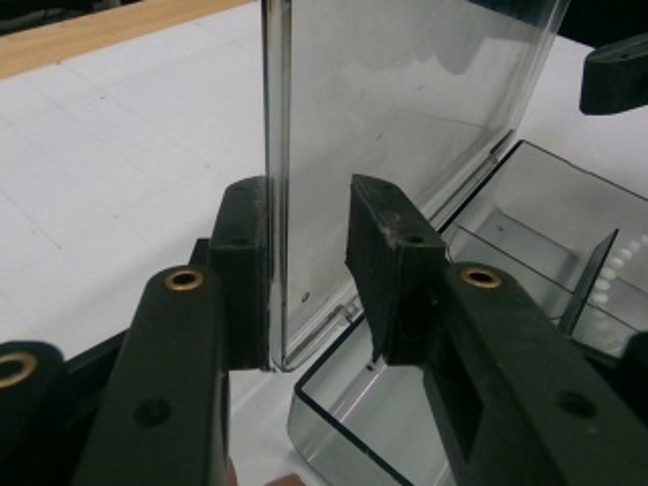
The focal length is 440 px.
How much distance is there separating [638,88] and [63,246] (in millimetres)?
251

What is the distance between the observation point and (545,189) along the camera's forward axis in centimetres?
23.9

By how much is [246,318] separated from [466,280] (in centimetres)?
4.0

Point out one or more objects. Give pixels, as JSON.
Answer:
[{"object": "upright lid", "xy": [403, 122]}]

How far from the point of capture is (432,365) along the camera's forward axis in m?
0.082

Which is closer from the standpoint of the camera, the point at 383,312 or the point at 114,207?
the point at 383,312

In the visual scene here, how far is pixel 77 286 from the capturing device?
0.179m

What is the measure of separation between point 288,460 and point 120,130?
0.206m

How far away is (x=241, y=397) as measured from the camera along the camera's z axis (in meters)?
0.163

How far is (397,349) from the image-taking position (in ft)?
0.280

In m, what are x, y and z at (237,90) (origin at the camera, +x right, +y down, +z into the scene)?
(-0.061, -0.107, 0.302)

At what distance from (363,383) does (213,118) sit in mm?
190

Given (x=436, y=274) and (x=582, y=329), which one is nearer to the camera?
(x=436, y=274)

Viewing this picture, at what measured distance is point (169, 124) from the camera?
0.264 m

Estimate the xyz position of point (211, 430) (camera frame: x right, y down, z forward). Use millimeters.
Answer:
(-13, 21, 48)

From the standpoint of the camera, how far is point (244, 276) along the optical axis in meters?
0.080

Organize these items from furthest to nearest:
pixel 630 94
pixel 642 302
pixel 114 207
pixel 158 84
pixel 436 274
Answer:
pixel 158 84, pixel 642 302, pixel 114 207, pixel 630 94, pixel 436 274

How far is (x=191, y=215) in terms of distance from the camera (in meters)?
0.218
